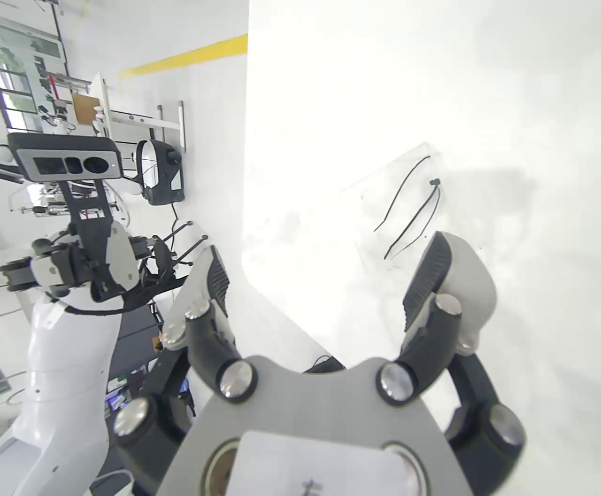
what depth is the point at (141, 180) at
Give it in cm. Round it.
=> It's roughly 242 cm from the lens.
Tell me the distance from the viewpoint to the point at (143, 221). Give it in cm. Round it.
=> Around 366 cm.
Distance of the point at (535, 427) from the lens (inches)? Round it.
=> Maybe 7 in.
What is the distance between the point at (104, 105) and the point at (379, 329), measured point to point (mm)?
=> The distance is about 2660 mm.
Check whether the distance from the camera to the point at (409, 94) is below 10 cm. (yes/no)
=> no
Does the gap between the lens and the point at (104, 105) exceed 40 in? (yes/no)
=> yes
